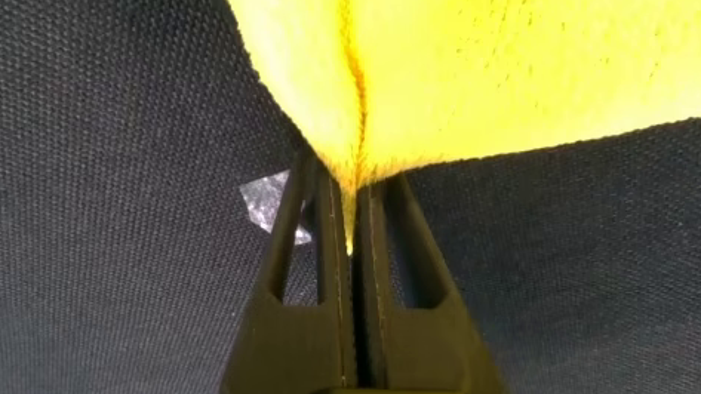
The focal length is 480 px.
I want the one farther from the camera, point (603, 302) or the yellow towel seen at (500, 28).
Answer: point (603, 302)
Taking point (396, 132) as the reference, how far behind it is point (609, 342) in depth, in inches? Leave out the unit.
Answer: 2.1
how far between the yellow towel seen at (500, 28) and point (396, 132)
In inches, please. Leave out the unit.
Answer: 1.2
How much is the distance from point (587, 252) to point (609, 342), in inches? Leave out the unit.
Answer: 1.8
What distance is point (683, 57) from the camera at, in inches? Leave out the unit.
Answer: 4.4
Say how much deeper point (587, 252) sits than point (157, 37). In inches, please. Leave out the unit.
Answer: 1.6
Work out how far point (123, 341) is from the camera's viewpoint. In inches, please. Leave out the unit.
Answer: 6.6
Point (603, 302) is how far from point (157, 37), in inches? Leave out the unit.
Answer: 5.9
